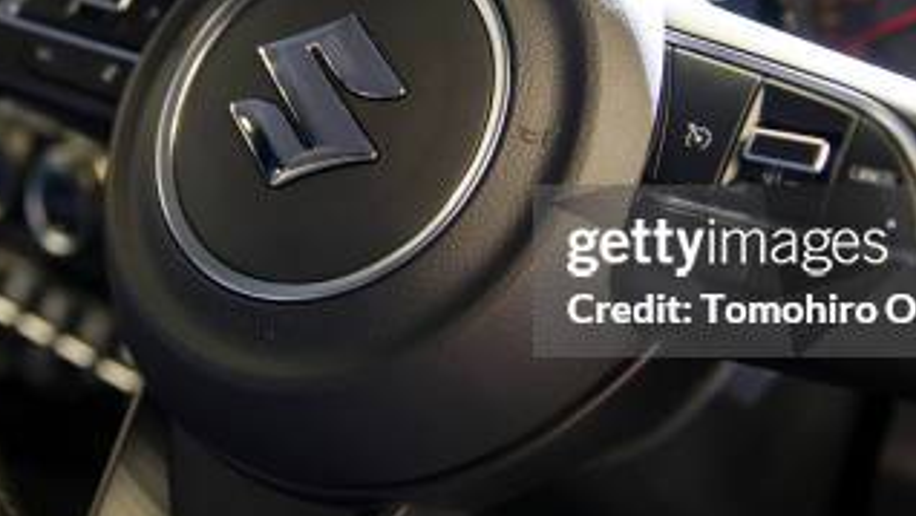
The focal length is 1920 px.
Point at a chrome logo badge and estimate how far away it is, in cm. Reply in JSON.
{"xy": [315, 102], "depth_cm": 50.3}
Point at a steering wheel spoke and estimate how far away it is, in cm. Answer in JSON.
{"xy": [833, 171], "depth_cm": 46.8}
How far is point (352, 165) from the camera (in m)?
0.49
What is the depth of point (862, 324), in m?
0.46
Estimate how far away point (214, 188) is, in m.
0.51
